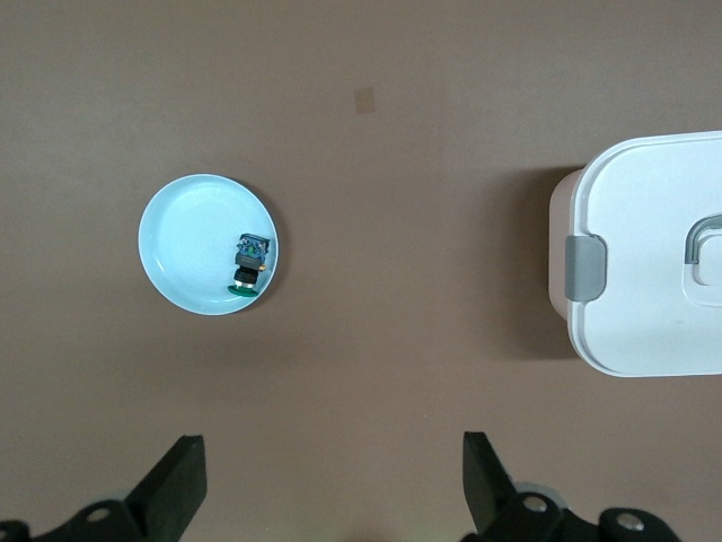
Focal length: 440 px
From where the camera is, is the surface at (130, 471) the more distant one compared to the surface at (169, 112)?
Yes
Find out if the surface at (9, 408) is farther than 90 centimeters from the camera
No
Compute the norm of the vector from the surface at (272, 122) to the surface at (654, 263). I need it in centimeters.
roughly 45.8 centimeters
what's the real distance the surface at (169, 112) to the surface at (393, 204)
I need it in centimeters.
31.1 centimeters or so.
